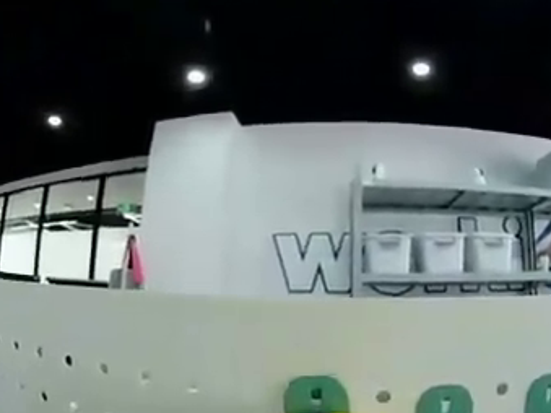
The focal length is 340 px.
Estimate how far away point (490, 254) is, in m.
1.904
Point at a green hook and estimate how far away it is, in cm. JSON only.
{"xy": [317, 408], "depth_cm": 12.2}
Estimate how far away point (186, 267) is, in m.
2.355
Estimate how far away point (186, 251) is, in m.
2.371
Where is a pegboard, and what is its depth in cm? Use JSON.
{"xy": [88, 408], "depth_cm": 13.2}
